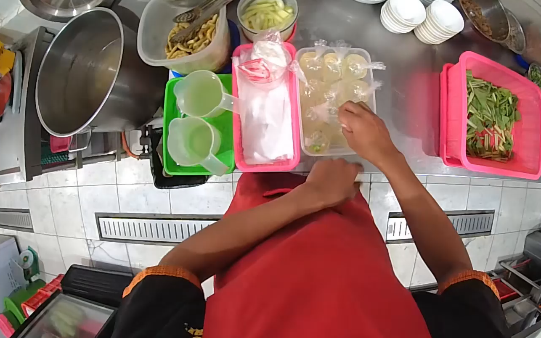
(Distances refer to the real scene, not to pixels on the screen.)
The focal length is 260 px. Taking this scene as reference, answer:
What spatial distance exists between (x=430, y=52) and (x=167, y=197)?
154.0 centimetres

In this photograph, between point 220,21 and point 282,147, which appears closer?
point 220,21

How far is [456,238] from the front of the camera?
0.339m

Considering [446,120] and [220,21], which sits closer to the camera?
[220,21]

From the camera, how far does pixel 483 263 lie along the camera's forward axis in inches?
59.85

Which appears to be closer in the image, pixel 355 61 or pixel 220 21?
pixel 220 21

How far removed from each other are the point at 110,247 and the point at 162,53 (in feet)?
5.639

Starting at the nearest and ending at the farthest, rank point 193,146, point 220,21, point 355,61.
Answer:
point 220,21 < point 355,61 < point 193,146

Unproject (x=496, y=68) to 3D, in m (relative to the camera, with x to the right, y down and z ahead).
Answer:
(0.576, -0.296, 0.445)

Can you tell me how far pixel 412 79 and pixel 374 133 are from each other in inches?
11.93

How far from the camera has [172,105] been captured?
57.8 cm

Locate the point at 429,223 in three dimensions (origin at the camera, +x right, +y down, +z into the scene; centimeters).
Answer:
(25.6, 8.3, 35.3)

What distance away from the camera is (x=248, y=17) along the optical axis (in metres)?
0.500

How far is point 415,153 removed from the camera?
1.966 feet

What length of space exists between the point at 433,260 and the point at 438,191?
1.393 meters

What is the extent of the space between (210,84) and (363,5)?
18.19 inches

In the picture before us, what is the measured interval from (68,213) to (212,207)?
1338 mm

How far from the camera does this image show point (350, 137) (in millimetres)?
459

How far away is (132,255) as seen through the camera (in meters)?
1.607

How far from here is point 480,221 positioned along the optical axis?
1509mm

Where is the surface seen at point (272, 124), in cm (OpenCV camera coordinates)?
(0.5, -10.1, 58.3)

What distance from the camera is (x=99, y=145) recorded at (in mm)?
1301

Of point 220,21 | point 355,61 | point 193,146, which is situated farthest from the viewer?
point 193,146
